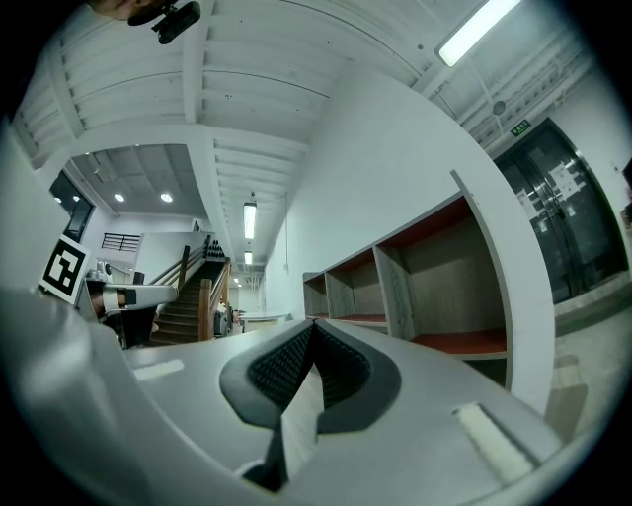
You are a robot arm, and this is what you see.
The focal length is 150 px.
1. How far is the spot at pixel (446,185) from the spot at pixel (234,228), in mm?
About 3516 mm
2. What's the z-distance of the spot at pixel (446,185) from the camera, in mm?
About 315 mm
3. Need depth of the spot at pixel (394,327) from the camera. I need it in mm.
About 328 mm
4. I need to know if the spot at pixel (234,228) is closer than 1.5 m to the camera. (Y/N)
N
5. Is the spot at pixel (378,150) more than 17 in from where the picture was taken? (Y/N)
Y
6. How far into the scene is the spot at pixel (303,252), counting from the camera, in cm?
About 134.0 cm
